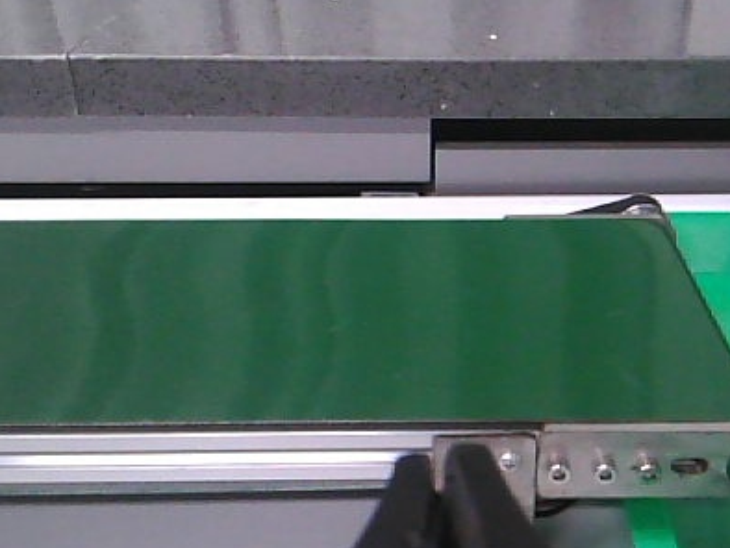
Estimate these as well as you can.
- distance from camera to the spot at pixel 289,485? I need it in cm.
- about 30.3 cm
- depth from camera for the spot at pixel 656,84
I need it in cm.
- about 55.6 cm
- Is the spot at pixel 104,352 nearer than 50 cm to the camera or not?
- yes
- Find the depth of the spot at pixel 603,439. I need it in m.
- about 0.284 m
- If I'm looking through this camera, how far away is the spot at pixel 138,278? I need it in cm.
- about 38.2 cm
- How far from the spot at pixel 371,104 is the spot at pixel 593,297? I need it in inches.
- about 10.2 in
